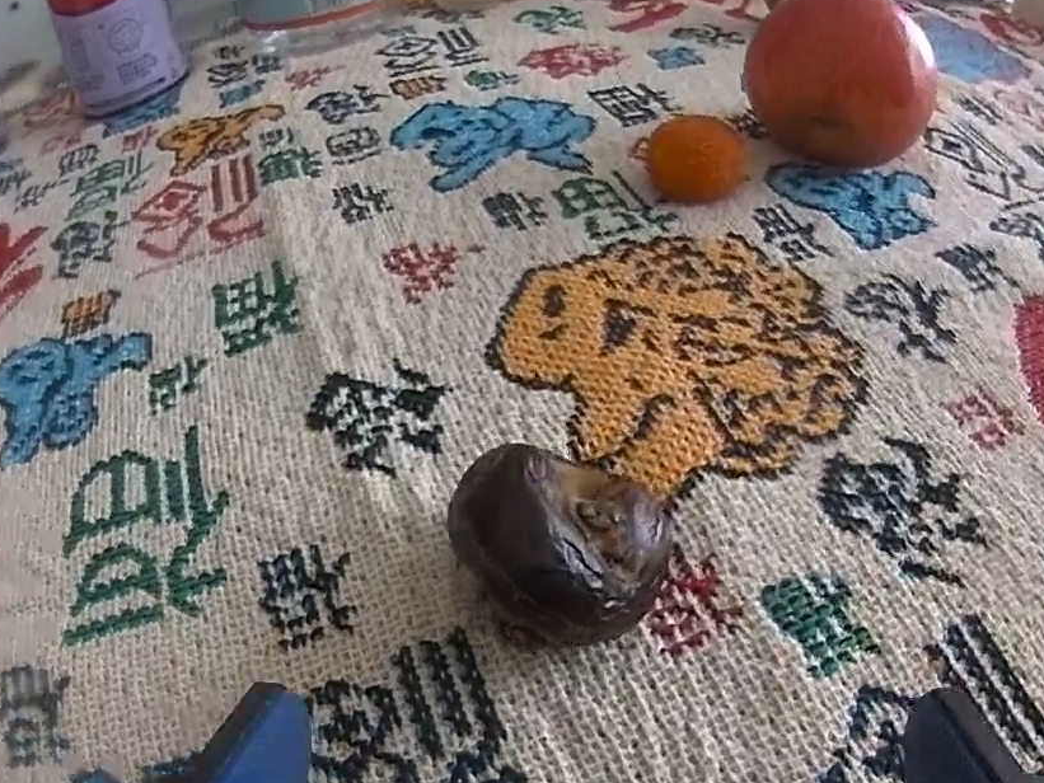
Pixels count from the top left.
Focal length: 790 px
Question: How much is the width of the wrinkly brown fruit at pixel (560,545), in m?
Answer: 0.039m

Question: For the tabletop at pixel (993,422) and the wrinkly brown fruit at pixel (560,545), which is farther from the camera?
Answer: The tabletop

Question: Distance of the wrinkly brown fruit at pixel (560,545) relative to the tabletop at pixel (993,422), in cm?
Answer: 12.1cm

